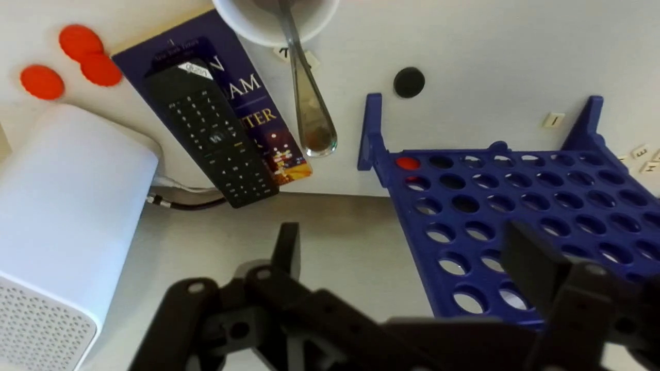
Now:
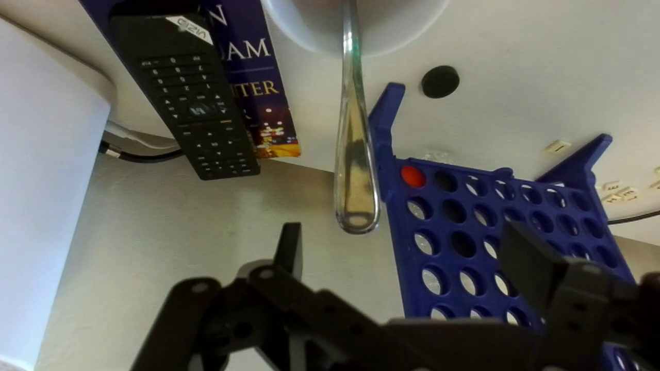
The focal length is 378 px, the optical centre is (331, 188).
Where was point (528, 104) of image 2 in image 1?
[499, 84]
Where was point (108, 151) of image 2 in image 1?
[162, 203]
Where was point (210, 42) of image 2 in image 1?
[211, 78]
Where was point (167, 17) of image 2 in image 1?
[179, 66]
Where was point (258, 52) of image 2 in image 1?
[251, 86]
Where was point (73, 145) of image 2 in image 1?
[130, 181]
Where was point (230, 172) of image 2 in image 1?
[254, 195]
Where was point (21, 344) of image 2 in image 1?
[93, 305]
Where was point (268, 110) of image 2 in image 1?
[273, 136]
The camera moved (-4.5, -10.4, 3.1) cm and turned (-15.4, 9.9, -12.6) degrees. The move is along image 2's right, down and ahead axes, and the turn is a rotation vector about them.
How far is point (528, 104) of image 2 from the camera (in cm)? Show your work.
Match in image 1: (499, 84)
Lens distortion: small
With the camera's turn undone = (499, 84) rotated by (15.4, -9.9, 12.6) degrees = (469, 11)
Parallax in y = 11 - 104 = -93 px
Pixels from centre = 11 - 188 = -177 px
Depth = (focal length * move down - pixels from centre * move ahead) / parallax = (378 * (-10.4) - (-177) * 3.1) / (-93) = (-3931.2 - (-548.7)) / (-93) = -3382.5 / (-93) = 36.4 cm
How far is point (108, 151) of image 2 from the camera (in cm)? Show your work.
Match in image 1: (162, 203)
Lens distortion: small
With the camera's turn undone = (162, 203) rotated by (15.4, -9.9, 12.6) degrees = (80, 45)
Parallax in y = 45 - 151 = -106 px
Pixels from centre = 45 - 188 = -143 px
Depth = (focal length * move down - pixels from centre * move ahead) / parallax = (378 * (-10.4) - (-143) * 3.1) / (-106) = (-3931.2 - (-443.3)) / (-106) = -3487.9 / (-106) = 32.9 cm
